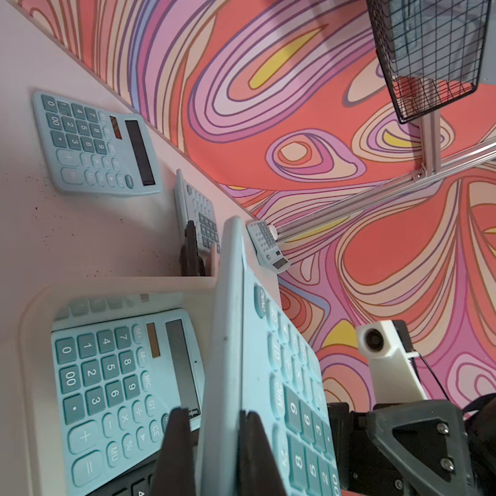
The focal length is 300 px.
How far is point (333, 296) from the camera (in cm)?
81.2
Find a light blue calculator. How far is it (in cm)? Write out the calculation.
Position in the image: (96, 142)
Opposite edges: (41, 140), (153, 149)
Apparent span = sqrt((153 - 41)^2 + (149 - 140)^2) = 112 px
Real span ≈ 14.7 cm
Depth = focal length * real span / apparent span = 300 * 14.7 / 112 = 39.4 cm
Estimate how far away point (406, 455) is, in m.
0.19
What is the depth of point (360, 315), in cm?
75.7
